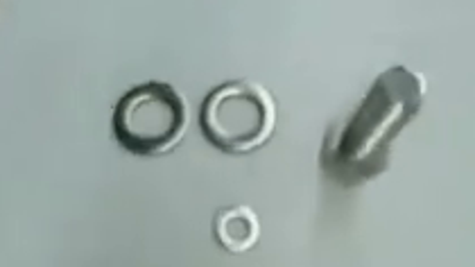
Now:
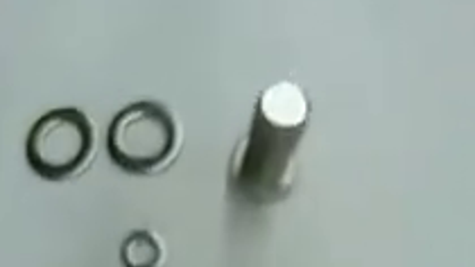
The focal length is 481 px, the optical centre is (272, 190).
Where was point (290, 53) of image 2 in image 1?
[373, 45]
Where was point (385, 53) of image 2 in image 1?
[459, 51]
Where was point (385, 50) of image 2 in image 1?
[459, 49]
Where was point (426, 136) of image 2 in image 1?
out of view
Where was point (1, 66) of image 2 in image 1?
[81, 39]
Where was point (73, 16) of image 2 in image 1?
out of view
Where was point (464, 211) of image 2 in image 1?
out of view
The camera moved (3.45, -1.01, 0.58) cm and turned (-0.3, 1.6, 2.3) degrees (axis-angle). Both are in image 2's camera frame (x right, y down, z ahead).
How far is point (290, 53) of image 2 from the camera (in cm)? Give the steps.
In image 1: (373, 45)
Lens distortion: too large to triangulate
Depth by eye ≈ 23.9 cm
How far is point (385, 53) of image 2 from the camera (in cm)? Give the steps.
In image 1: (459, 51)
Lens distortion: too large to triangulate
Depth by eye ≈ 24.6 cm
